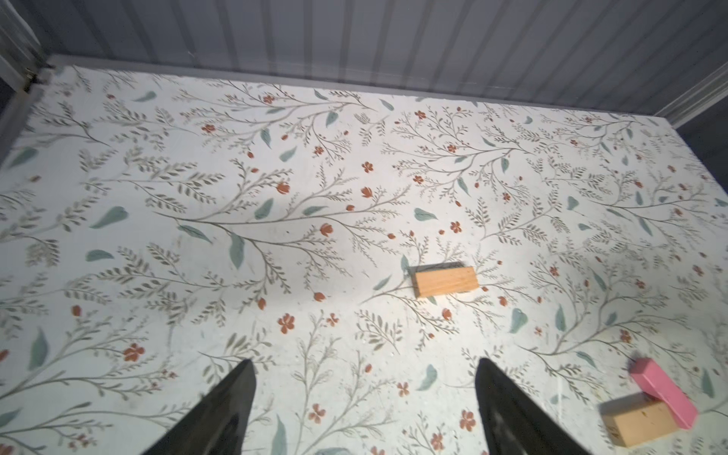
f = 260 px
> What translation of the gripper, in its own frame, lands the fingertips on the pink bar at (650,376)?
329 millimeters right; 185 millimeters down; 124 millimeters forward.
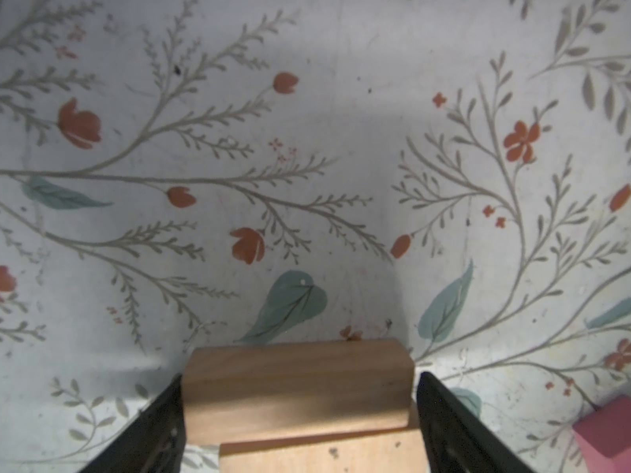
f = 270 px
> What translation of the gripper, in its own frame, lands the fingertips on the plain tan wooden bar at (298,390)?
2 millimeters left; 9 millimeters up; 6 millimeters back.
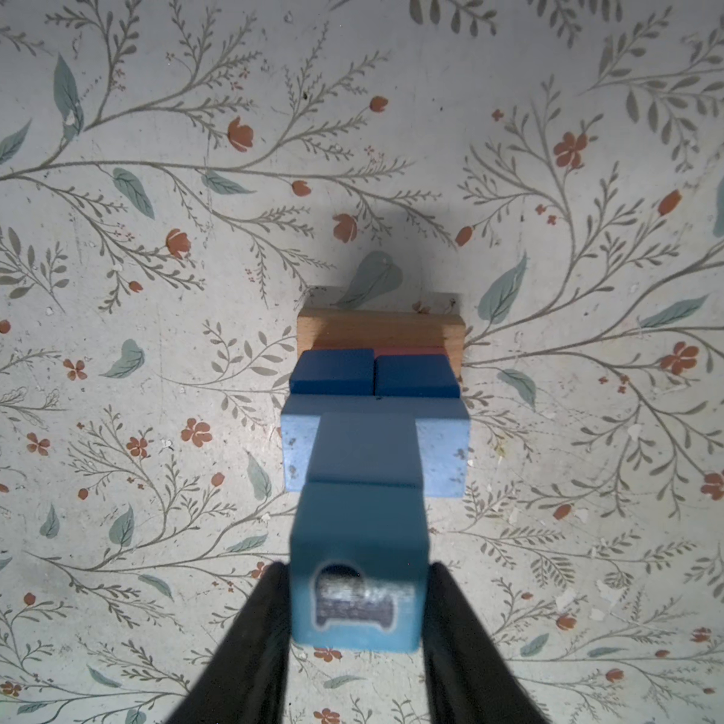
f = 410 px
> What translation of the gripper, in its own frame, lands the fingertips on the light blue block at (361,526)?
2 millimeters right; 18 millimeters up; 0 millimeters back.
